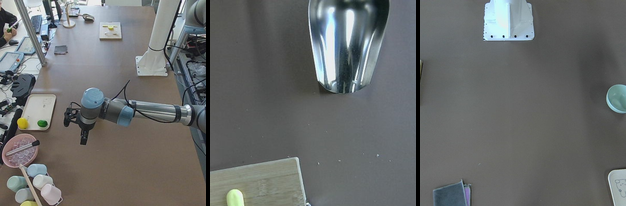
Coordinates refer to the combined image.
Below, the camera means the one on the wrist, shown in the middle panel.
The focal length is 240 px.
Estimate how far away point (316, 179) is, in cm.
33.4
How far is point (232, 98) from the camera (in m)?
0.34
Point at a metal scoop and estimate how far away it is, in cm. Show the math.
Location: (347, 42)
Edge pixels: (311, 46), (380, 46)
Size in pixels = 380 - 311 = 69 px
Real size ≈ 8.8 cm
Distance from the camera = focal length · real size / size in pixels = 240 · 8.8 / 69 = 30.6 cm
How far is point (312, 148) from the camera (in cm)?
33.4
